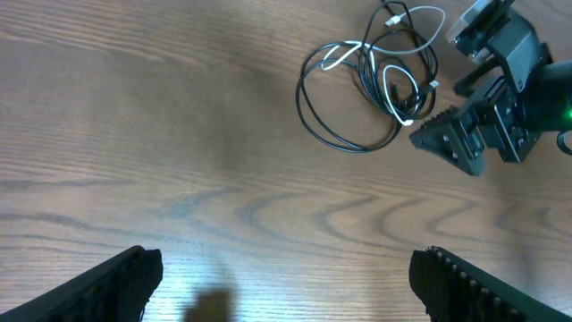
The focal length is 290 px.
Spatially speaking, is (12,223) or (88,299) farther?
(12,223)

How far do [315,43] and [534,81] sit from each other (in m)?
0.325

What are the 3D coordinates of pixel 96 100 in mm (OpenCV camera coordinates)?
(-266, -84, 398)

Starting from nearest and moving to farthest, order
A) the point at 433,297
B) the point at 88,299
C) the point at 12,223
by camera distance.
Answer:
the point at 88,299 < the point at 433,297 < the point at 12,223

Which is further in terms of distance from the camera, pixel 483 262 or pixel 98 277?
pixel 483 262

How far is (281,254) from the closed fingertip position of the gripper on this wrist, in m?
0.337

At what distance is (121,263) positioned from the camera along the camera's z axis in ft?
0.272

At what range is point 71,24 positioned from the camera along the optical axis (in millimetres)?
409

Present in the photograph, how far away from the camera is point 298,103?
0.463m

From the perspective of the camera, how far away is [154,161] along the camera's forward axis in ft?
1.315

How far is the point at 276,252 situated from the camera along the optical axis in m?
0.415

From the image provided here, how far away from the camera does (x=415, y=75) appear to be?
1.724ft

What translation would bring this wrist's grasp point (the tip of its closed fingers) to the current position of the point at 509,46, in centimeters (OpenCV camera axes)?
(18.5, -12.9, 14.3)

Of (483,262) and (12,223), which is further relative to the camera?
(483,262)

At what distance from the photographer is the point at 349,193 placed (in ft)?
1.497

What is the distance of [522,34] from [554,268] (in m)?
0.494

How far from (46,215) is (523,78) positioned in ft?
1.759

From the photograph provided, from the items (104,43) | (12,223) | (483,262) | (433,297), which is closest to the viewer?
(433,297)

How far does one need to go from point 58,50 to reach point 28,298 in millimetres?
322

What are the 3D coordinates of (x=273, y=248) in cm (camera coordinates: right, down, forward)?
(-2.2, 12.4, 41.6)

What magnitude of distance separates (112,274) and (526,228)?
65.7 centimetres

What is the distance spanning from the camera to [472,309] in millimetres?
76

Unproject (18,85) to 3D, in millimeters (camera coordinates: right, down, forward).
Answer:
(-357, -100, 380)

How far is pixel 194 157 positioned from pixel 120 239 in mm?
141

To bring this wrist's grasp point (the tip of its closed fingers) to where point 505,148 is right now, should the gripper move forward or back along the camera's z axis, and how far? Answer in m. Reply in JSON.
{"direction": "forward", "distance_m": 0.159}

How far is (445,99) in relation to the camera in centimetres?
53.0

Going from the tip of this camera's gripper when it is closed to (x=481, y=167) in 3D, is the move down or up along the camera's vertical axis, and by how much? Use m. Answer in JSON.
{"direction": "up", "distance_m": 0.028}
